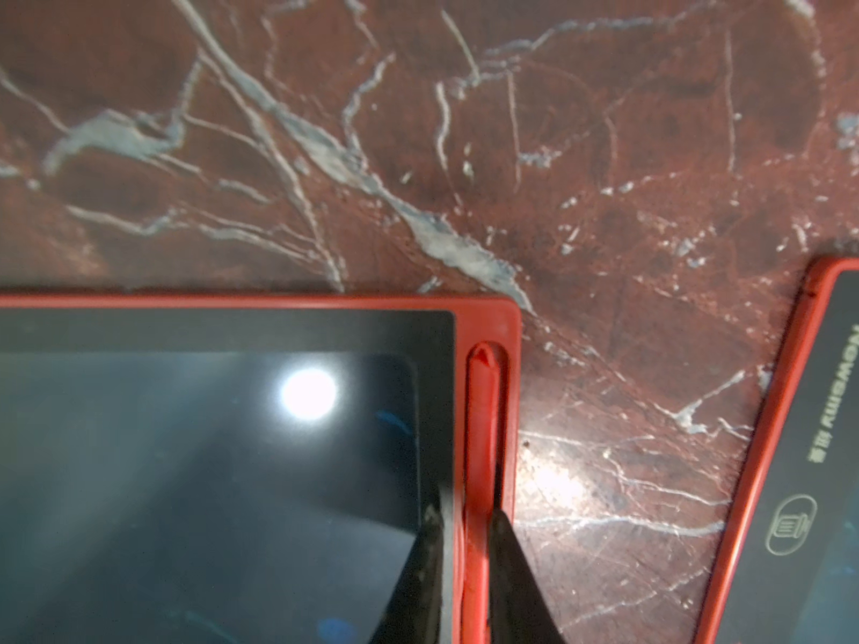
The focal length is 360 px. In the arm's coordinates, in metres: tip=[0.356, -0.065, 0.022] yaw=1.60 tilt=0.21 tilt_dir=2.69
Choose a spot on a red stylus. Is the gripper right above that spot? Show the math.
Red stylus: at (481, 446)
Spot straight below the gripper: (463, 519)
Gap right in the image ~ 0.005 m
Gap up in the image ~ 0.022 m
Image right, in the arm's axes = (cos(yaw), sin(yaw)) = (cos(1.60), sin(1.60)) = (-0.029, 1.000)
Image up, in the arm's axes = (-sin(yaw), cos(yaw)) = (-1.000, -0.029)
Move = gap right * image right + gap up * image up = 0.005 * (-0.029, 1.000) + 0.022 * (-1.000, -0.029) = (-0.022, 0.004) m
Goal = tip + move = (0.356, -0.065) + (-0.022, 0.004) = (0.334, -0.061) m
Length of the move = sqrt((-0.022)**2 + 0.004**2) = 0.022 m
Lined up (within 0.02 m)? 0.022 >= 0.02, so no
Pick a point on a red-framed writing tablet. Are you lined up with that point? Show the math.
Red-framed writing tablet: at (172, 474)
Spot straight below the gripper: (463, 519)
Gap right in the image ~ -0.072 m
Gap up in the image ~ 0.017 m
Image right, in the arm's axes = (cos(yaw), sin(yaw)) = (cos(1.60), sin(1.60)) = (-0.029, 1.000)
Image up, in the arm's axes = (-sin(yaw), cos(yaw)) = (-1.000, -0.029)
Move = gap right * image right + gap up * image up = -0.072 * (-0.029, 1.000) + 0.017 * (-1.000, -0.029) = (-0.015, -0.072) m
Goal = tip + move = (0.356, -0.065) + (-0.015, -0.072) = (0.341, -0.137) m
Length of the move = sqrt((-0.015)**2 + (-0.072)**2) = 0.074 m
Lined up (within 0.02 m)? 0.074 >= 0.02, so no
